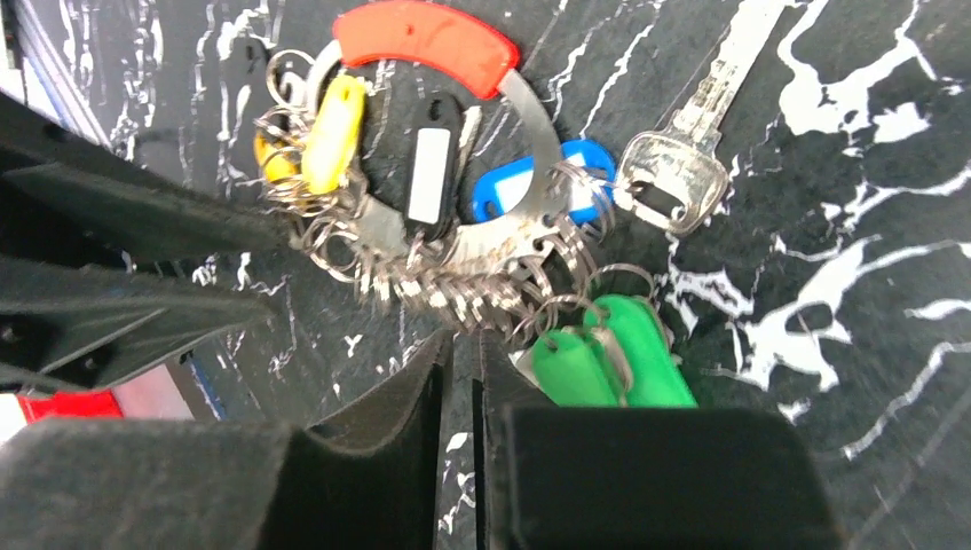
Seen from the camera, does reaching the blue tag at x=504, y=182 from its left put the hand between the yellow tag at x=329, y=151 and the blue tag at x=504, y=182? Yes
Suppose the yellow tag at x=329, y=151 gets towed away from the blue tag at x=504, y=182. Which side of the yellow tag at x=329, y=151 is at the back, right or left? Right
